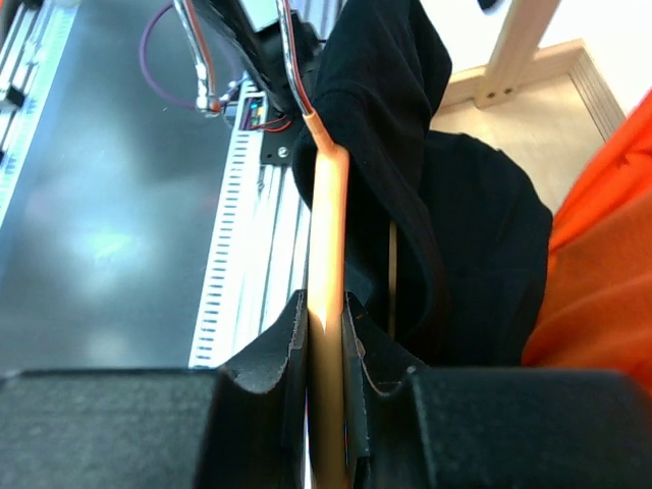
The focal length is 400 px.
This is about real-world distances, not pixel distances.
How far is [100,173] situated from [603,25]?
743 millimetres

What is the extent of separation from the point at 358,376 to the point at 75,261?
0.590 metres

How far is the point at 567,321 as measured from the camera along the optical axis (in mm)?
201

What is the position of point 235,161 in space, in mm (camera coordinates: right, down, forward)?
(-132, -122, 559)

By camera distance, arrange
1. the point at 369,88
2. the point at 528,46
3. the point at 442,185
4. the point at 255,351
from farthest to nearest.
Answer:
the point at 528,46
the point at 442,185
the point at 369,88
the point at 255,351

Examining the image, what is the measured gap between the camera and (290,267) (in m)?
0.501

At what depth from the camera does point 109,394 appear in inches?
1.27

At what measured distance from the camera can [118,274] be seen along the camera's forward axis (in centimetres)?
53.0

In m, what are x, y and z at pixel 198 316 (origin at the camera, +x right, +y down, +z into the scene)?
(-0.165, 0.084, 0.498)

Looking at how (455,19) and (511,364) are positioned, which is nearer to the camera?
(511,364)

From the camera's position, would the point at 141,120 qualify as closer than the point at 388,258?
No

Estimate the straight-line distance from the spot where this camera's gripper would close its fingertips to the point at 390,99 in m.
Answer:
0.091

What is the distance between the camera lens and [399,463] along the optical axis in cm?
4.2

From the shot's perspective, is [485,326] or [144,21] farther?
[144,21]

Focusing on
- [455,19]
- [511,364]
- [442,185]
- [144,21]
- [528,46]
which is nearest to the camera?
[511,364]

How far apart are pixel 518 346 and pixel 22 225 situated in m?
0.662

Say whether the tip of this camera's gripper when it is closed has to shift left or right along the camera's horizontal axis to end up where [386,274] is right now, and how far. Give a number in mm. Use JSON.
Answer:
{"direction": "right", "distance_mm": 28}

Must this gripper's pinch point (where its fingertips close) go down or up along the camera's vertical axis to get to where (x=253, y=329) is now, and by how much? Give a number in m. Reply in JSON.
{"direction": "down", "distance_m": 0.078}

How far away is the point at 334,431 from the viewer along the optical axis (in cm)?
10.9

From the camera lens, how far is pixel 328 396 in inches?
4.35

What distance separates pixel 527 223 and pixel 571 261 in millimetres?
81

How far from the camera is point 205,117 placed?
590 millimetres

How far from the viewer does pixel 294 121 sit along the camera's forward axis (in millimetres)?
553

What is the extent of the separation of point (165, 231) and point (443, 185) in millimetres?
368

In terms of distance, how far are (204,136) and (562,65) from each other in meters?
0.491

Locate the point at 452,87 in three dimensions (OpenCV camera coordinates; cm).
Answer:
(15.5, -20.5, 50.2)

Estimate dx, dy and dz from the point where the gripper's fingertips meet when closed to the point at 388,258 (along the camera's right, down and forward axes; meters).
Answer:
(0.029, -0.015, 0.037)
